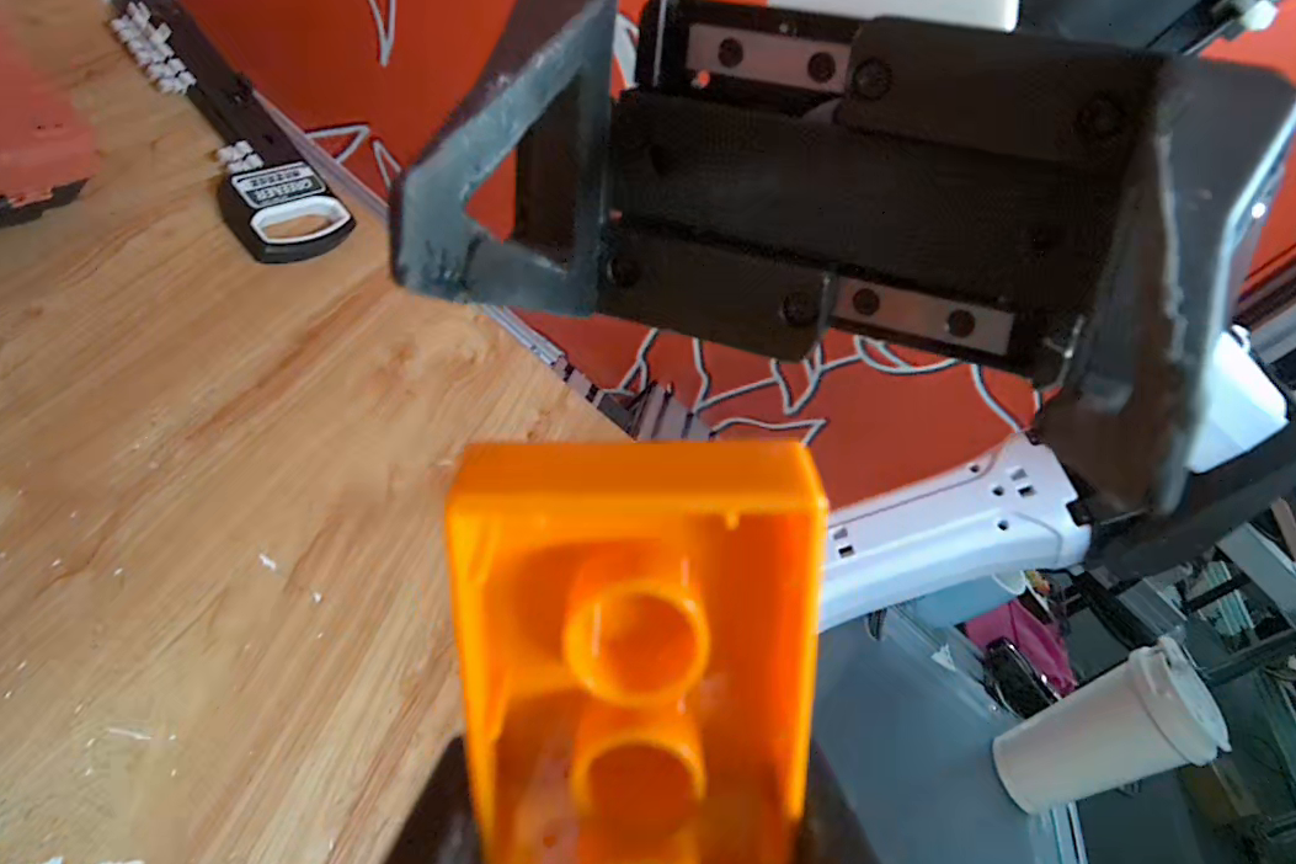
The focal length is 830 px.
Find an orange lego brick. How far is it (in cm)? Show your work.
Pixel: (634, 558)
Edge pixels: (467, 741), (808, 741)
Apparent size = 808 - 467 = 341 px
Physical size ≈ 3.2 cm
Depth = focal length * physical size / apparent size = 830 * 3.2 / 341 = 7.8 cm
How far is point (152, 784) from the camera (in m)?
0.381
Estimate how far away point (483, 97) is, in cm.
13.9
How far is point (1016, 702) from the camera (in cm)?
89.7
